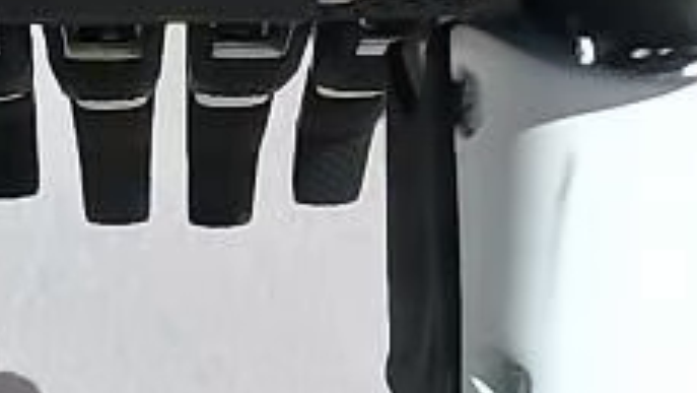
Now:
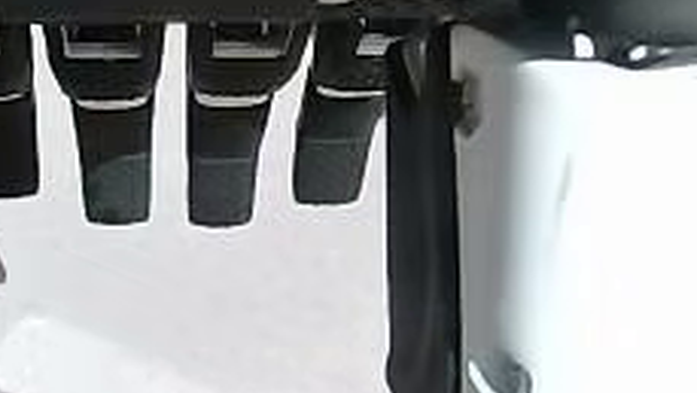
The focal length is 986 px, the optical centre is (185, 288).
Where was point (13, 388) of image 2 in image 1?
out of view
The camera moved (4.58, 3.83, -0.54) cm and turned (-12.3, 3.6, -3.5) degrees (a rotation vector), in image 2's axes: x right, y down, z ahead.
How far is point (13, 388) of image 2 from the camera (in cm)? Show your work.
Match in image 1: out of view, so can't triangulate
Estimated depth ≈ 62.0 cm
